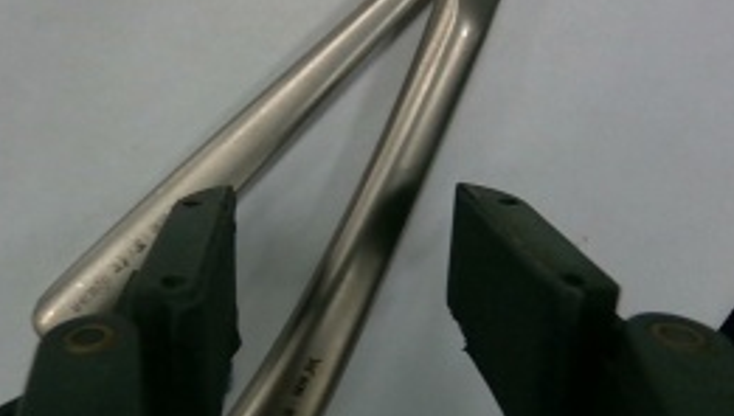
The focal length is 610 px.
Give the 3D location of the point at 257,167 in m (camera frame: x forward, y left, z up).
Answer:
(0.119, 0.022, 0.008)

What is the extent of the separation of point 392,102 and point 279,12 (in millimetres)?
28

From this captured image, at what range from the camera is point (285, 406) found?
12.2 cm

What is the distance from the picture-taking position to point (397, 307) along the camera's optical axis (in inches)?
4.95

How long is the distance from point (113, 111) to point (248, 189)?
1.19 inches

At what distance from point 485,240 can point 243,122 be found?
53mm

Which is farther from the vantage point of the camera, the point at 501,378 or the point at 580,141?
the point at 580,141

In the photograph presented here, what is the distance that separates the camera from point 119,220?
0.12m

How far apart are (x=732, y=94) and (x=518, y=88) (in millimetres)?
46

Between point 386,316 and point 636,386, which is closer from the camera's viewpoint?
point 636,386

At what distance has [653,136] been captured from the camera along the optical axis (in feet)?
0.43

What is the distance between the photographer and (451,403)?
129 millimetres

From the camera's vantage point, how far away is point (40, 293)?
0.370 feet

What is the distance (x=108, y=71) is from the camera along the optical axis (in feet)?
0.37

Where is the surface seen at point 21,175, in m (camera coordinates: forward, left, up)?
(0.111, 0.067, 0.006)

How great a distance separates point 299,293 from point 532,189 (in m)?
0.05

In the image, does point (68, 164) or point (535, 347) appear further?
point (68, 164)

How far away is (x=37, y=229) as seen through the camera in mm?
112

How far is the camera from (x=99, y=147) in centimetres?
11.3

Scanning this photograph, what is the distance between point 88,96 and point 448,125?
71 millimetres

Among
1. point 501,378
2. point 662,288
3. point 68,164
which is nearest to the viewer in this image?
point 501,378

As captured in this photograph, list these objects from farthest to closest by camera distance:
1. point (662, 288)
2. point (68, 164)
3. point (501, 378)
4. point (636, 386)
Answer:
point (662, 288) > point (68, 164) > point (501, 378) > point (636, 386)

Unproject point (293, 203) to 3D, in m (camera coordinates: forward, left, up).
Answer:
(0.121, 0.015, 0.001)
